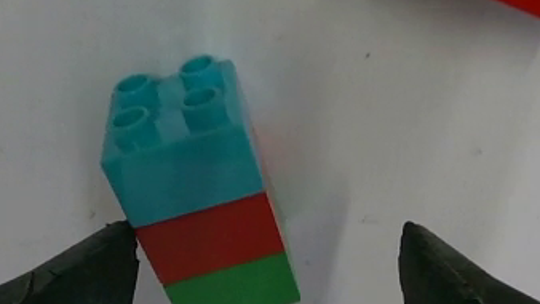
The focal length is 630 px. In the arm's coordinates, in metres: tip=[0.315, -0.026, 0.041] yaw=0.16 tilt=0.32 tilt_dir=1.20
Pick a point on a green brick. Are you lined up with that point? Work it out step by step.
Green brick: at (234, 293)
Spot straight below the gripper: (265, 236)
Error right in the picture: about -0.008 m
Error up in the picture: about -0.018 m
Picture right, in the arm's axes = (cos(yaw), sin(yaw)) = (cos(0.16), sin(0.16)) = (0.987, 0.159)
Picture up, in the arm's axes = (-sin(yaw), cos(yaw)) = (-0.159, 0.987)
Move = error right * picture right + error up * picture up = -0.008 * (0.987, 0.159) + (-0.018) * (-0.159, 0.987) = (-0.005, -0.019) m
Goal = tip + move = (0.315, -0.026) + (-0.005, -0.019) = (0.310, -0.045) m
Length of the move = sqrt((-0.005)^2 + (-0.019)^2) = 0.01965 m
Lined up (within 0.02 m)? 0.01965 < 0.02, so yes
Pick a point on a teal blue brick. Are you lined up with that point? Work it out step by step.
Teal blue brick: at (181, 154)
Spot straight below the gripper: (265, 236)
Error right in the picture: about -0.017 m
Error up in the picture: about 0.026 m
Picture right, in the arm's axes = (cos(yaw), sin(yaw)) = (cos(0.16), sin(0.16)) = (0.987, 0.159)
Picture up, in the arm's axes = (-sin(yaw), cos(yaw)) = (-0.159, 0.987)
Move = error right * picture right + error up * picture up = -0.017 * (0.987, 0.159) + 0.026 * (-0.159, 0.987) = (-0.021, 0.023) m
Goal = tip + move = (0.315, -0.026) + (-0.021, 0.023) = (0.294, -0.003) m
Length of the move = sqrt((-0.021)^2 + 0.023^2) = 0.031 m
Lined up (within 0.02 m)? 0.031 >= 0.02, so no
